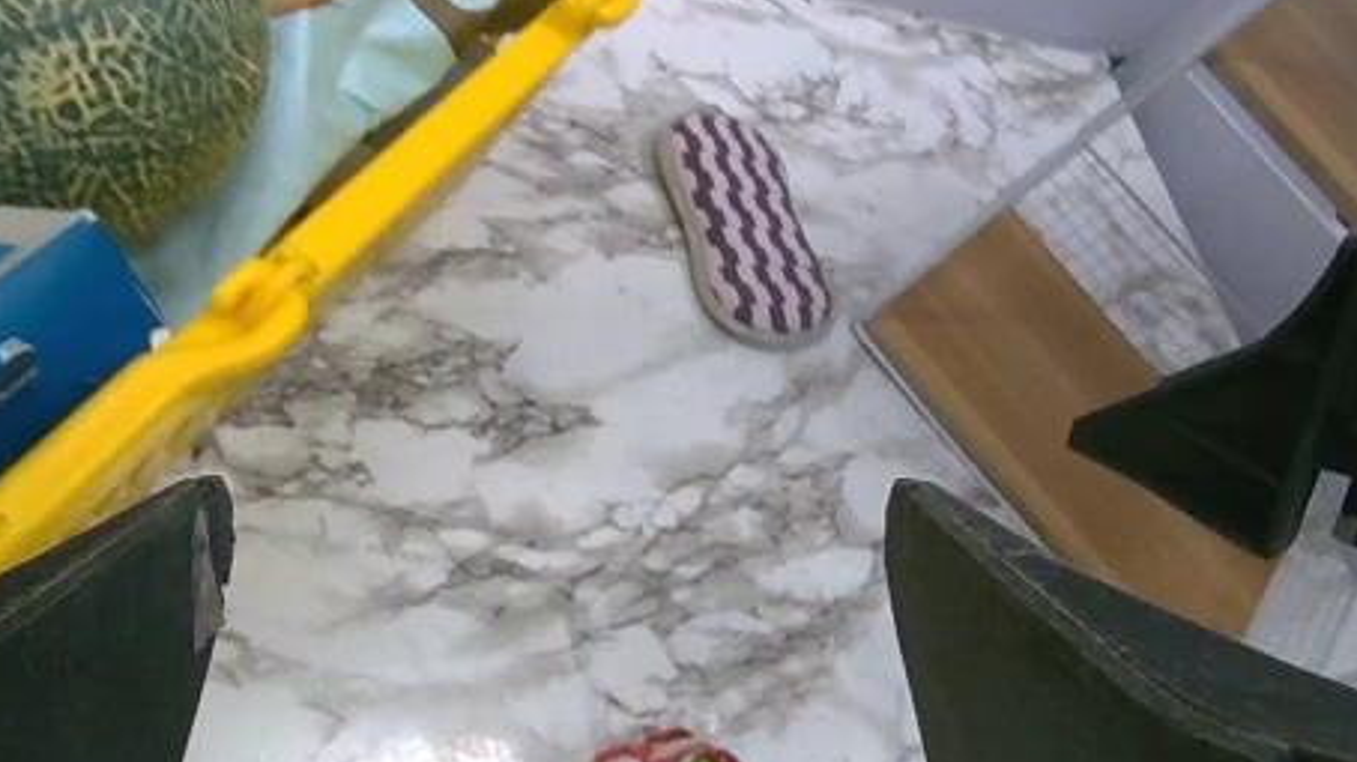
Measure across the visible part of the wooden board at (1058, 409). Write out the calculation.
Physical size ≈ 28.5 cm
Edges: (935, 268), (1245, 624)
Apparent size = sqrt((1245 - 935)^2 + (624 - 268)^2) = 472 px
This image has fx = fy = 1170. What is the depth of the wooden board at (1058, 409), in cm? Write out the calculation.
Depth = focal length * physical size / apparent size = 1170 * 28.5 / 472 = 70.6 cm
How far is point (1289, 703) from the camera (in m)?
0.076
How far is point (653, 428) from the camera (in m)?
0.594
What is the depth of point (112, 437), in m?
0.227
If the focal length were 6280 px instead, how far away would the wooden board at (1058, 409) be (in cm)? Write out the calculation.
Depth = focal length * physical size / apparent size = 6280 * 28.5 / 472 = 379.2 cm
